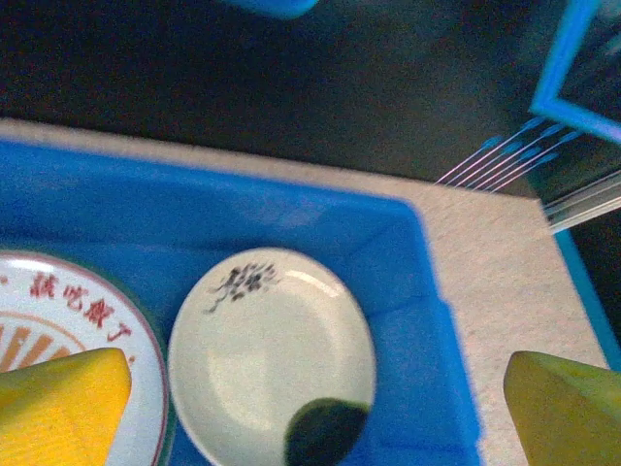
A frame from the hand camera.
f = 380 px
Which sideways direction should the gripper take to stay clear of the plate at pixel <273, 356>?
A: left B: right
B: right

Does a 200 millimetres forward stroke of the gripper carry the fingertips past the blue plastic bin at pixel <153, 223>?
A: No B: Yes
B: Yes

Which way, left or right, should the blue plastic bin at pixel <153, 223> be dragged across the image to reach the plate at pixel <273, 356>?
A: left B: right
B: right

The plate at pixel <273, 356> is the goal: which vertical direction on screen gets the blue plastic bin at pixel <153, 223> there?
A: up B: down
B: down

